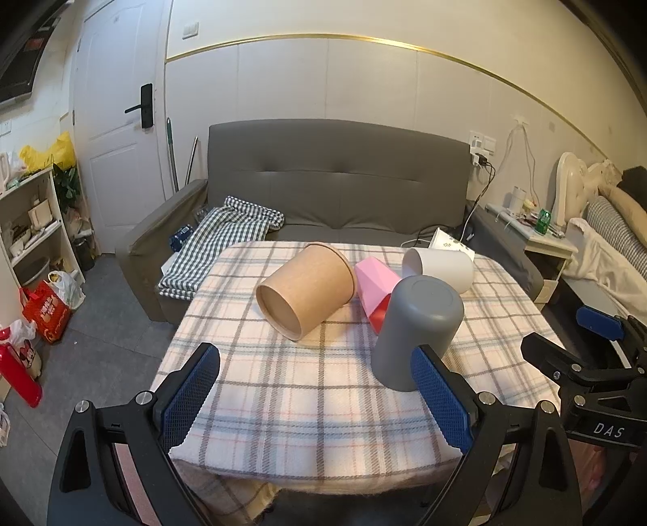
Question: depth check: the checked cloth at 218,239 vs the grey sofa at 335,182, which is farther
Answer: Probably the grey sofa.

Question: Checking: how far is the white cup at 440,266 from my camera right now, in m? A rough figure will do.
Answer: Roughly 0.31m from the viewpoint.

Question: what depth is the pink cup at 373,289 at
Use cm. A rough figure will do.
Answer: Roughly 28cm from the viewpoint.

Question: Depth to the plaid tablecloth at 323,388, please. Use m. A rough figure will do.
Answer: Its depth is about 0.23m.

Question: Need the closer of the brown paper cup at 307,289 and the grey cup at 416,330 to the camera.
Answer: I'd say the grey cup.

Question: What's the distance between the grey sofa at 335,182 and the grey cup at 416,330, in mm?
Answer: Approximately 880mm.

